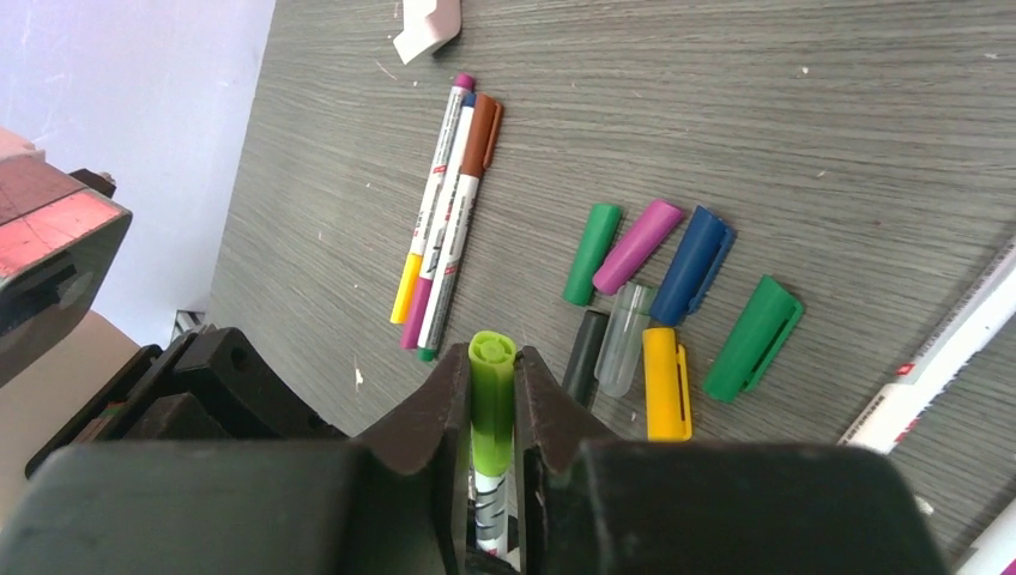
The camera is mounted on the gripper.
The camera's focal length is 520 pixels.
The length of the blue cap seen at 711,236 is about 4 cm.
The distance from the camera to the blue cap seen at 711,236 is 17 cm.
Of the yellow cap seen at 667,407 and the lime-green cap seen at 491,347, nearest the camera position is the lime-green cap.
